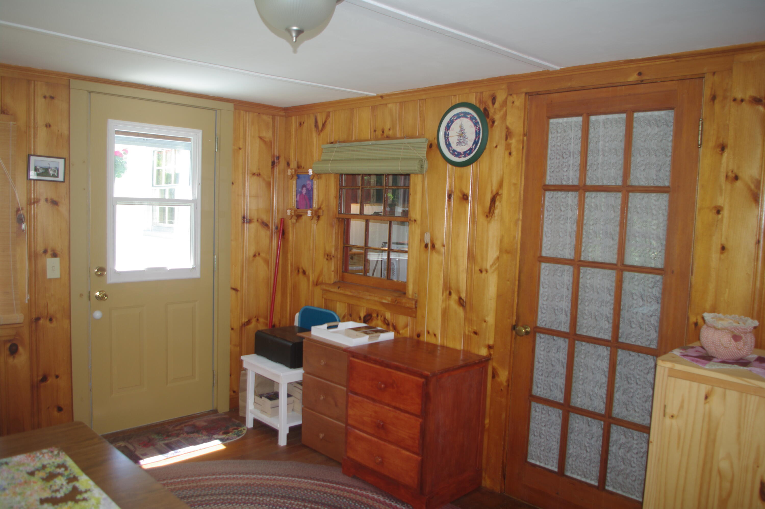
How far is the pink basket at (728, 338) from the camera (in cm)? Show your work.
Edge pixels: (699, 336), (754, 336)
Real span ≈ 19.8 cm
Span in pixels = 754 - 699 = 55 px
Focal length ≈ 570 px
Depth = focal length * real span / span in pixels = 570 * 19.8 / 55 = 205.2 cm
